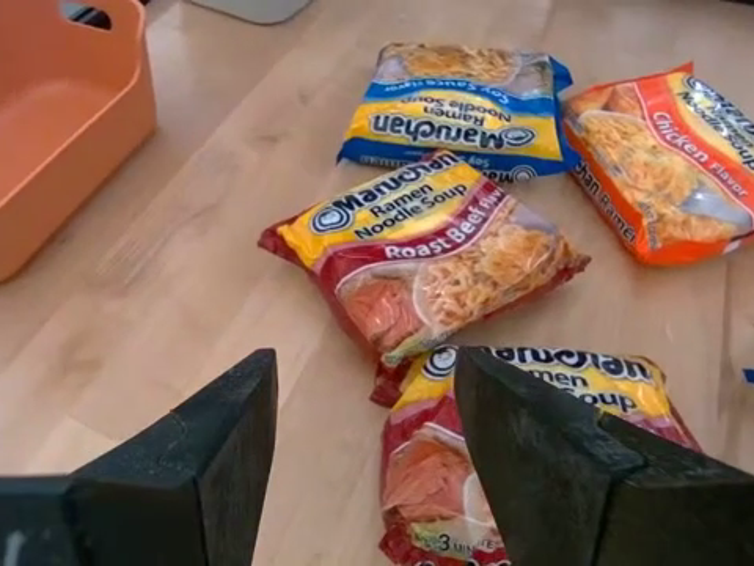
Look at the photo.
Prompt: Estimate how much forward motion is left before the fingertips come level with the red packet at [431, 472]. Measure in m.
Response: 0.045 m.

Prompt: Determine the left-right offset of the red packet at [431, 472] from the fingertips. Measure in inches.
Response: 1.1 in to the right.

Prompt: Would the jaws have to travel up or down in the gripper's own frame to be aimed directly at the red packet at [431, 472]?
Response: Down.

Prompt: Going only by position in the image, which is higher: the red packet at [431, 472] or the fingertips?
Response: The fingertips.

